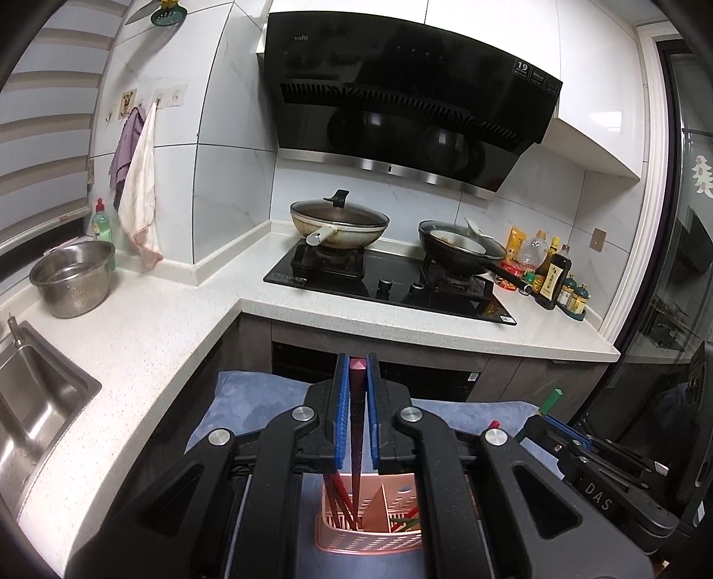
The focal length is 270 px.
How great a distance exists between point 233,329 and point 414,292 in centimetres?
50.2

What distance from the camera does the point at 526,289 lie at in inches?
22.51

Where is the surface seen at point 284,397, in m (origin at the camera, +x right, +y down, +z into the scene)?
(-0.130, 0.195, 0.456)

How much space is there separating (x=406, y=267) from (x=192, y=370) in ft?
2.621

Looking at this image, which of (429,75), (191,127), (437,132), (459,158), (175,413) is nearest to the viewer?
(175,413)

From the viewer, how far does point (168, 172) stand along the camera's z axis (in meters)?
0.507

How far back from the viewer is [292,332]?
67.1cm

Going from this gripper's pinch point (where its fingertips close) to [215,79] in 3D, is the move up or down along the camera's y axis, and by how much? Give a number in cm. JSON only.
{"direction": "up", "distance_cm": 53.3}

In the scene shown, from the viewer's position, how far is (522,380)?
0.723m

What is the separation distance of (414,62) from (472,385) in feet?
3.138

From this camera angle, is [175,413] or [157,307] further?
[157,307]

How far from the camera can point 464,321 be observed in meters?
0.719

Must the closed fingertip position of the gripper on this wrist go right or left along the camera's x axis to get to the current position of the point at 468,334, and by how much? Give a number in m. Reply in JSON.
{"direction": "right", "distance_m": 0.285}

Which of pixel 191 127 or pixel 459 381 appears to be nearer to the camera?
pixel 191 127

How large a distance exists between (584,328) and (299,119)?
1.366 meters

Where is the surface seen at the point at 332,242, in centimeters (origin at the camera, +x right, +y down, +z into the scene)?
(-7.3, -13.4, 78.8)

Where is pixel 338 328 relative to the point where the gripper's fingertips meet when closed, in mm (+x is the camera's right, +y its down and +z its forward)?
(-43, 60, 517)

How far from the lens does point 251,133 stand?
73.3cm

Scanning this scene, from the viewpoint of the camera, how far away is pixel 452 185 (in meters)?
0.989

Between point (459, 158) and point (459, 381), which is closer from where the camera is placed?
point (459, 381)

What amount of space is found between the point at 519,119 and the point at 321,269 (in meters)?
0.797

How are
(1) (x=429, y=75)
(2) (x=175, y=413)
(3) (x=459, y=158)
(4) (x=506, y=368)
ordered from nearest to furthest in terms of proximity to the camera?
1. (2) (x=175, y=413)
2. (1) (x=429, y=75)
3. (4) (x=506, y=368)
4. (3) (x=459, y=158)

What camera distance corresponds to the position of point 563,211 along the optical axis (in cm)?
103.7

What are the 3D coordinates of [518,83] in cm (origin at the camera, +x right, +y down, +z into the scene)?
(47.1, -59.8, 52.2)

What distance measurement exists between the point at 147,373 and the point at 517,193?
1394mm

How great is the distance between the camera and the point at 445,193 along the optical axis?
1.061 meters

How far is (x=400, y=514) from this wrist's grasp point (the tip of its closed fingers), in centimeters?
29.0
